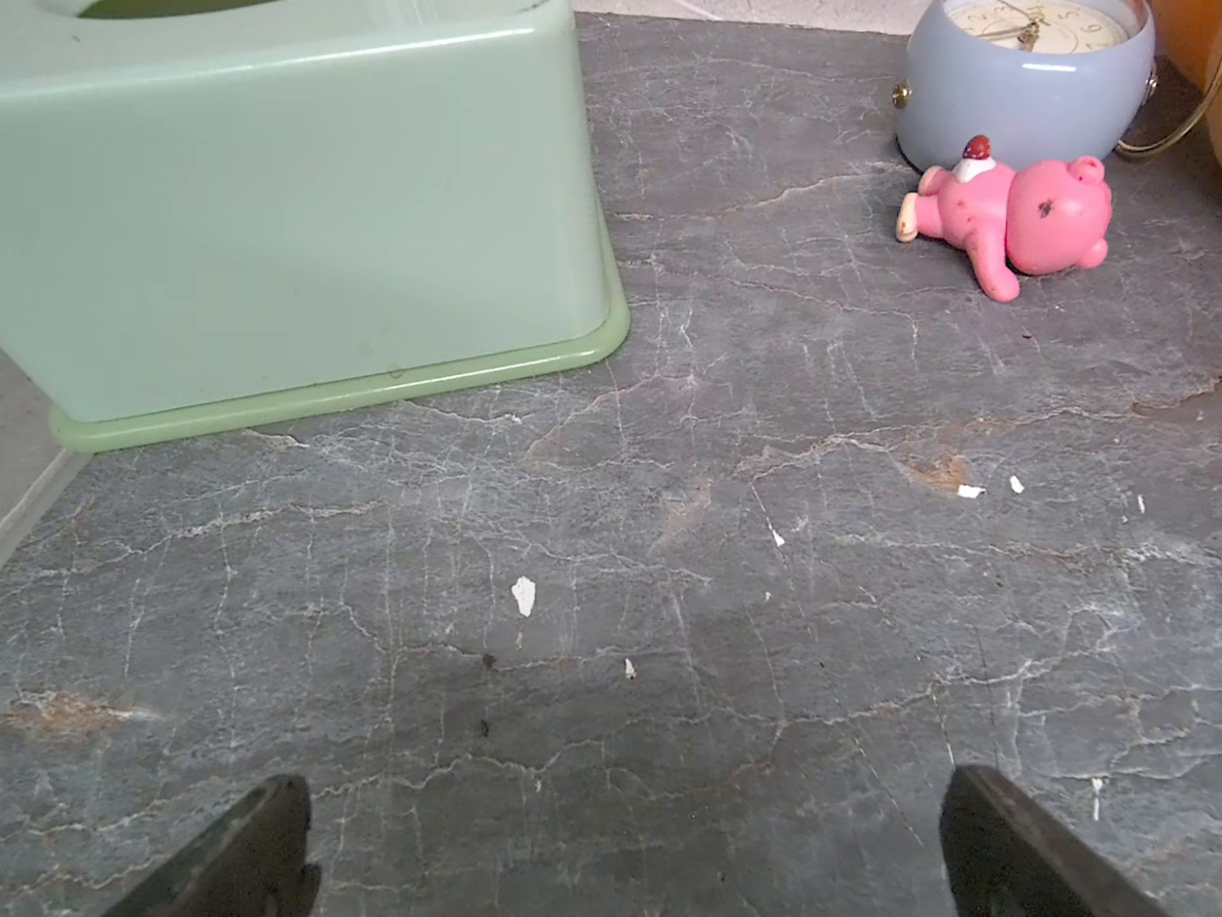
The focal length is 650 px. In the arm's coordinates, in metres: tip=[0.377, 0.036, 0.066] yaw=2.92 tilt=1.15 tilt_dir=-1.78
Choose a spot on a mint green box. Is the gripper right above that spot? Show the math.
Mint green box: pixel (226, 178)
Going straight down, the gripper lands at: (638, 886)
Gap right in the picture ≈ -0.102 m
Gap up in the picture ≈ 0.133 m
Picture right, in the arm's axes = (cos(yaw), sin(yaw)) = (cos(2.92), sin(2.92)) = (-0.976, 0.220)
Picture up, in the arm's axes = (-sin(yaw), cos(yaw)) = (-0.220, -0.976)
Move = gap right · picture right + gap up · picture up = -0.102 · (-0.976, 0.220) + 0.133 · (-0.220, -0.976) = (0.070, -0.152) m
Goal = tip + move = (0.377, 0.036) + (0.070, -0.152) = (0.447, -0.116) m
Distance to move = √(0.070² + (-0.152)²) = 0.167 m
Lined up (within 0.02 m)? 0.167 ≥ 0.02, so no
